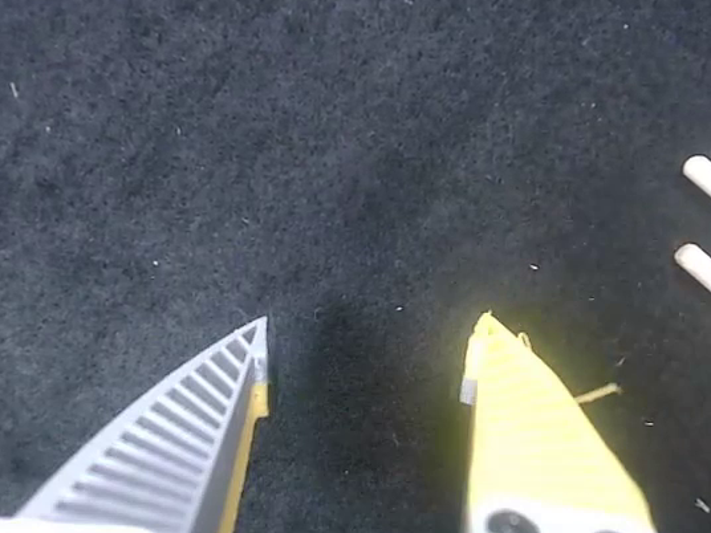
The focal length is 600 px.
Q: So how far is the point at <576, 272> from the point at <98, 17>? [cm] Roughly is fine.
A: That's roughly 13 cm.
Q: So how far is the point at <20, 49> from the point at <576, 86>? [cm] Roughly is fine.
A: That's roughly 13 cm.
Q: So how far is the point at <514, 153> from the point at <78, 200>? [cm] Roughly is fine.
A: That's roughly 10 cm.
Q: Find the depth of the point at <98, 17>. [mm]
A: I'd estimate 139 mm.
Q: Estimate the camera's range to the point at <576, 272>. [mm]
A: Estimated at 148 mm.
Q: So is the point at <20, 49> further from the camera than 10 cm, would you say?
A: Yep
